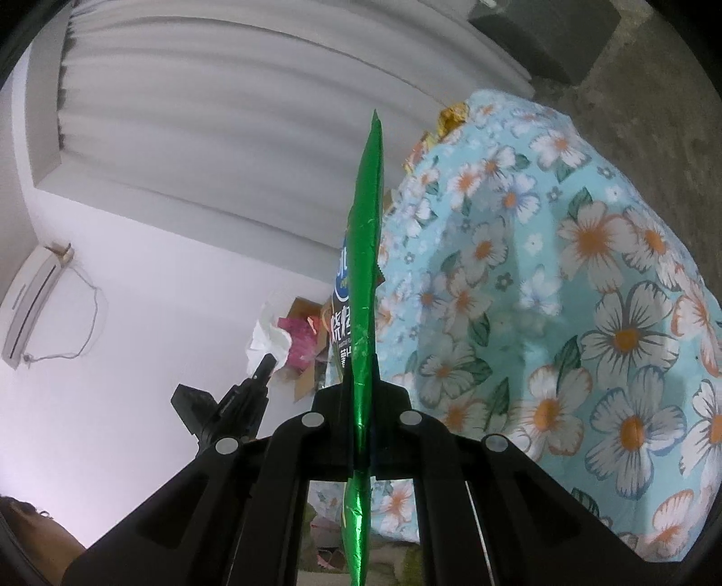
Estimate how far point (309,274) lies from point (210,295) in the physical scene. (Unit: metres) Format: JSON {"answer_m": 0.61}
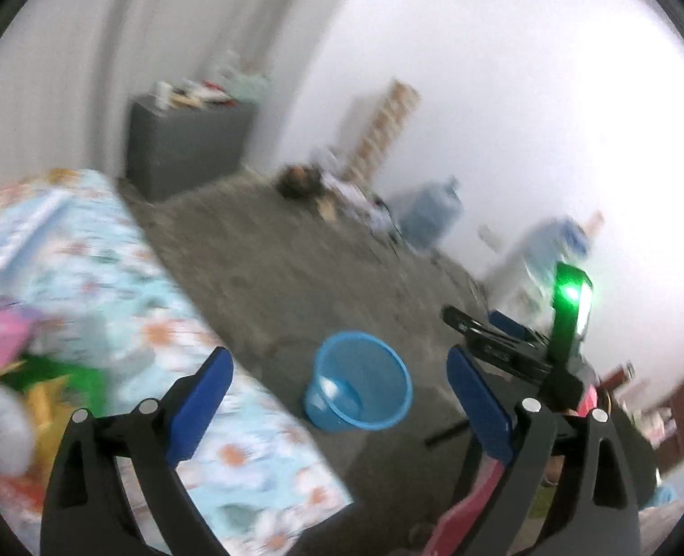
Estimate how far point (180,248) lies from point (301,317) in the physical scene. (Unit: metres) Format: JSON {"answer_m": 0.51}
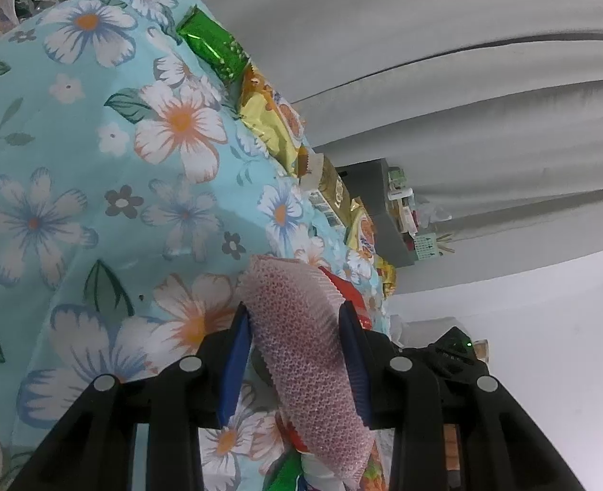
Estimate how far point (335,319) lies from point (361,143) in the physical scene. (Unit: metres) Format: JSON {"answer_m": 1.06}
